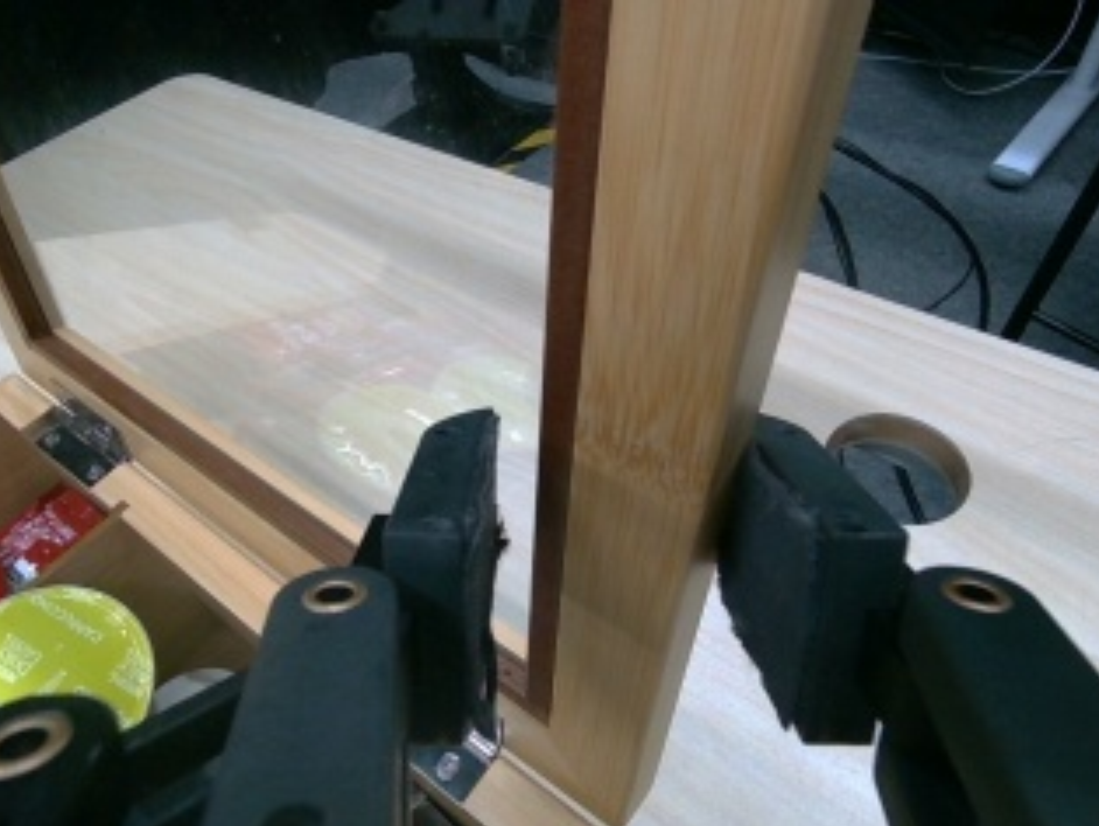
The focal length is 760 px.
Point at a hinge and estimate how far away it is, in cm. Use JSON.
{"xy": [82, 442], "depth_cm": 22.1}
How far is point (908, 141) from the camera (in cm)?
152.4
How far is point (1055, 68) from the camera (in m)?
1.608
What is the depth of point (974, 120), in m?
1.549
